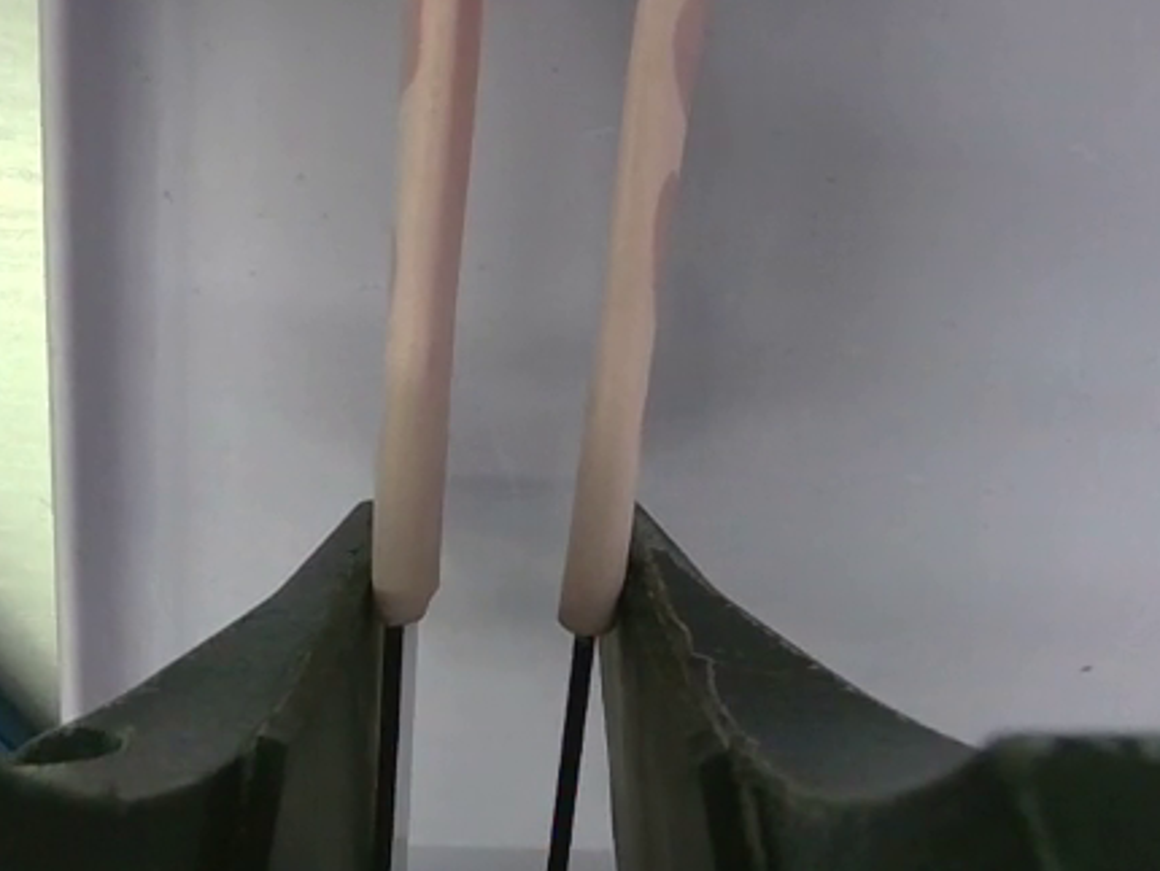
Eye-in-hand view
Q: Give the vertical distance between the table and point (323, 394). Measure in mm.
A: 0 mm
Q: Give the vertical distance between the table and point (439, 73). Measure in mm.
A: 32 mm
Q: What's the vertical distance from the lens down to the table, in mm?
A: 141 mm
